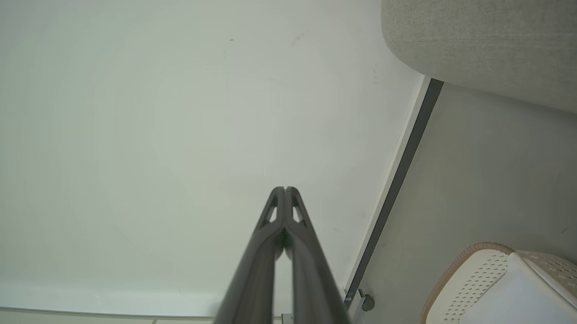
From where the camera is, is the point at column 414, row 45 the more distant one compared to the point at column 164, row 129?
Answer:
no
Estimate how far from the lens the point at column 93, row 235 is. Measure in m. Roughly is fine.
Answer:
0.82
Determine whether the point at column 474, row 234 or the point at column 428, row 227 is closer to the camera.
Answer:
point at column 474, row 234
What's the depth to the point at column 189, row 132 (m)? Roughly is fine.
Answer:
0.65
how far is it the point at column 164, row 129 to the point at column 428, row 227
Measure in m. Roughly is fine.
Answer:
0.84
What's the distance to the point at column 499, row 60 from the camera position (m)? Roughly is fine.
Answer:
0.18
